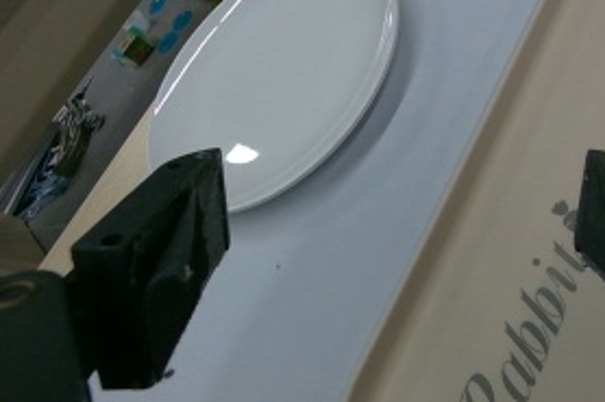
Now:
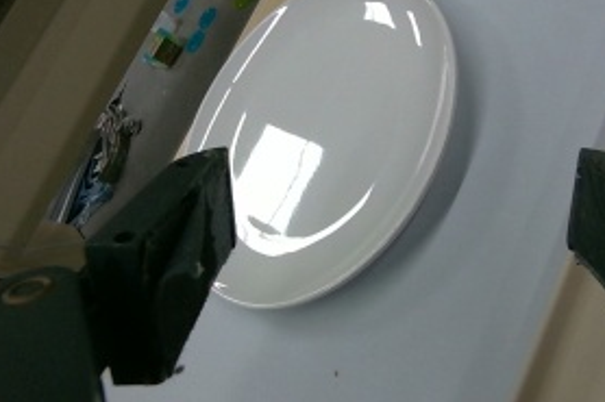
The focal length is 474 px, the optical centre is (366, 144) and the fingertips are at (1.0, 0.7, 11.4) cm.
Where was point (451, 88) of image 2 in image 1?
[392, 32]
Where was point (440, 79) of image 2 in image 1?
[383, 26]
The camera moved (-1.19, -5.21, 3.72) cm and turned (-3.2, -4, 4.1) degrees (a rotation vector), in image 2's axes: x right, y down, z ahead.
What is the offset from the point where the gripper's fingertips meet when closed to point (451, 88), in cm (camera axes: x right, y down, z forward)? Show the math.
Same point in image 1: (392, 32)
Lens distortion: small
Without the rotation = (392, 32) rotated by (3.2, 4, -4.1) degrees = (417, 0)
Disparity in y = 0 − 88 = -88 px
Pixels from centre = 0 − 144 = -144 px
Depth = (focal length × move down − pixels from centre × move ahead) / disparity = (474 × (-5.21) − (-144) × 3.72) / (-88) = (-2469.54 − (-535.68)) / (-88) = -1933.86 / (-88) = 22.0 cm
Right of the camera = (x − centre x) × depth / focal length = (451 − 366) × 22.0 / 474 = 3.9 cm
Down from the camera = (y − centre y) × depth / focal length = (88 − 144) × 22.0 / 474 = -2.6 cm
Offset = (right, down, depth) − fingertips = (3.9, -2.6, 22.0) − (1.0, 0.7, 11.4) = (2.9, -3.3, 10.6) cm
Between the fingers? no
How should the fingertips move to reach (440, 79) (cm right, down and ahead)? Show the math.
Same point in image 1: (383, 26)
Lens distortion: small
Without the rotation = (383, 26) rotated by (3.2, 4, -4.1) degrees = (407, -5)
Disparity in y = -5 − 79 = -84 px
Pixels from centre = -5 − 144 = -149 px
Depth = (focal length × move down − pixels from centre × move ahead) / disparity = (474 × (-5.21) − (-149) × 3.72) / (-84) = (-2469.54 − (-554.28)) / (-84) = -1915.26 / (-84) = 22.8 cm
Right of the camera = (x − centre x) × depth / focal length = (440 − 366) × 22.8 / 474 = 3.6 cm
Down from the camera = (y − centre y) × depth / focal length = (79 − 144) × 22.8 / 474 = -3.1 cm
Offset = (right, down, depth) − fingertips = (3.6, -3.1, 22.8) − (1.0, 0.7, 11.4) = (2.6, -3.8, 11.4) cm
Between the fingers? no
